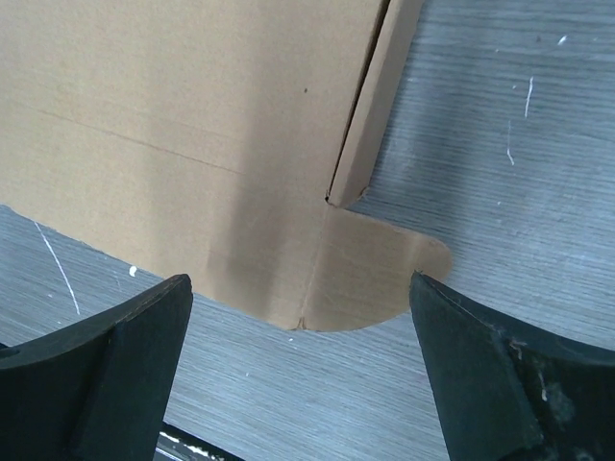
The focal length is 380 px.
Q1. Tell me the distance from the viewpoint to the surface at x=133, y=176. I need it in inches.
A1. Approx. 6.7 inches.

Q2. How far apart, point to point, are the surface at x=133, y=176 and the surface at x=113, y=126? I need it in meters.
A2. Approx. 0.024 meters.

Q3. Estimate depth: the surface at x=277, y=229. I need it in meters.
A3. Approx. 0.153 meters.

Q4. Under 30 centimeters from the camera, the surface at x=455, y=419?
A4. Yep.

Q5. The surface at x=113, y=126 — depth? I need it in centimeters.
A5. Approx. 16.8 centimeters.

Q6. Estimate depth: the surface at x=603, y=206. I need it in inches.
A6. Approx. 6.6 inches.

